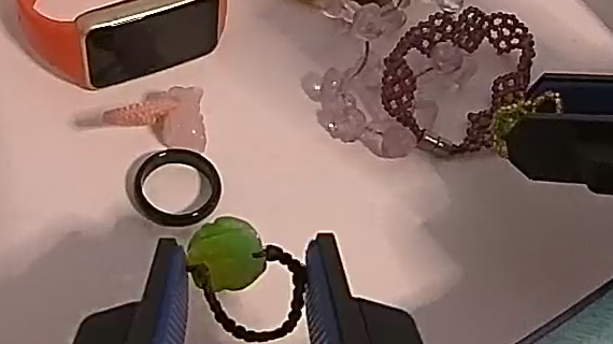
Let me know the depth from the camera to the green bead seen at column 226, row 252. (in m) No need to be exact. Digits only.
0.12
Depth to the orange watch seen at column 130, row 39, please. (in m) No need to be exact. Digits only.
0.18
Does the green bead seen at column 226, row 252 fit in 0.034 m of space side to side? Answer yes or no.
Yes.
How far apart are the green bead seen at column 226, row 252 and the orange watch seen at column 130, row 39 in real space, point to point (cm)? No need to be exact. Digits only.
8
